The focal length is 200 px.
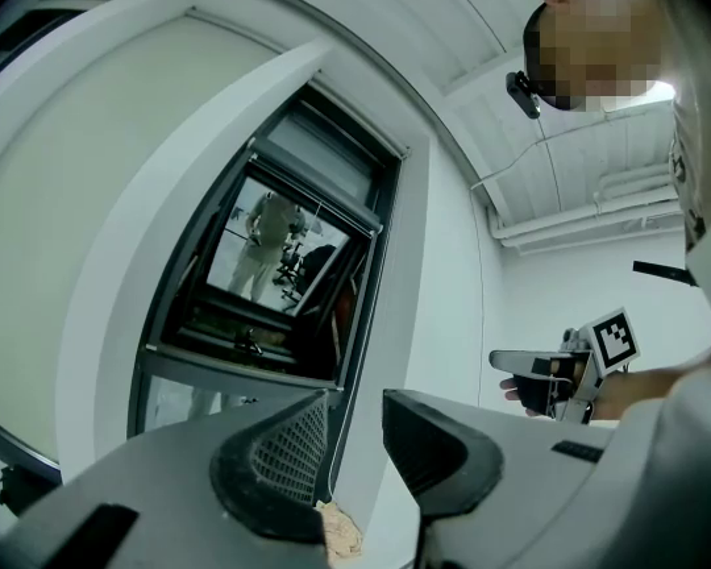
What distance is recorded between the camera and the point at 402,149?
4.030ft

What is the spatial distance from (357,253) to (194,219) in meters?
0.769

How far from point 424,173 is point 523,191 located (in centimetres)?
126.1

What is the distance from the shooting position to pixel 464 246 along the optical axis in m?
1.160

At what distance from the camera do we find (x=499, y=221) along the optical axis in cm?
168.5

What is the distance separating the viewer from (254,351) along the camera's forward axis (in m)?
0.923

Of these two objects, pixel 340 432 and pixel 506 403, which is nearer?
pixel 340 432

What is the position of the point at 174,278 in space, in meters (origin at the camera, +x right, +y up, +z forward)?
(-0.553, 0.024, 0.488)

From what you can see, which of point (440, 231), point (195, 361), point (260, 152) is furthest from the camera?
point (440, 231)

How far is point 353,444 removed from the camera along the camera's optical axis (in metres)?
0.672

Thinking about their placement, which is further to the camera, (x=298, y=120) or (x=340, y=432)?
(x=298, y=120)

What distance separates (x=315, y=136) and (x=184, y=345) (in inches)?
57.70

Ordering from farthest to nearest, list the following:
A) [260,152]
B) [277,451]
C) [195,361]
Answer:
[260,152] → [195,361] → [277,451]

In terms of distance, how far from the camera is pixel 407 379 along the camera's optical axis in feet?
2.100

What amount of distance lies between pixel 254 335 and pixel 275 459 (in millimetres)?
1177

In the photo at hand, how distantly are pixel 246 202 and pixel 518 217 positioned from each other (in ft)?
8.125

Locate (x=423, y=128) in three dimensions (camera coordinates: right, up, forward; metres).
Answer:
(0.444, 1.042, 1.100)

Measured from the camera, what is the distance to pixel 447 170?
1232 millimetres

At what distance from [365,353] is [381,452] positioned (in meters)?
0.398

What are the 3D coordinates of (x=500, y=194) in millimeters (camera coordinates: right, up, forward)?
(1287, 818, 1462)

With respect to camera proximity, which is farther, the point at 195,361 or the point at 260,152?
the point at 260,152

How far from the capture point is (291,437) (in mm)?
73

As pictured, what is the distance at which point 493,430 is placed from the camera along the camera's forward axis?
5.4 cm
